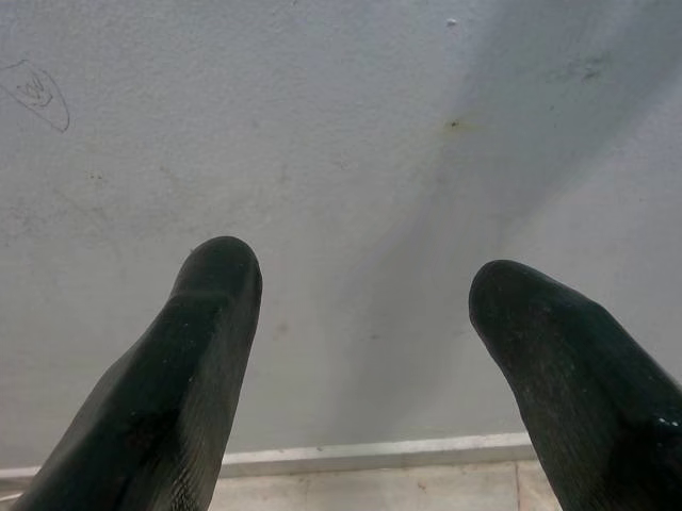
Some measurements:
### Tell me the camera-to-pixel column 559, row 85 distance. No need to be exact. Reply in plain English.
25 cm or so.

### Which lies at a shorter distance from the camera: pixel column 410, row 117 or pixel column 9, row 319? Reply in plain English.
Pixel column 410, row 117 is nearer the lens.

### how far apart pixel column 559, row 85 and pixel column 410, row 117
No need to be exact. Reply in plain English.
roughly 9 cm

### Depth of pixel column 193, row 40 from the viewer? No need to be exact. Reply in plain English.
23 cm or so.

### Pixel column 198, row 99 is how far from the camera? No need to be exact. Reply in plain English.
Roughly 25 cm.

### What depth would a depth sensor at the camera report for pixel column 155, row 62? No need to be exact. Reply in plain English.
It's 24 cm away.

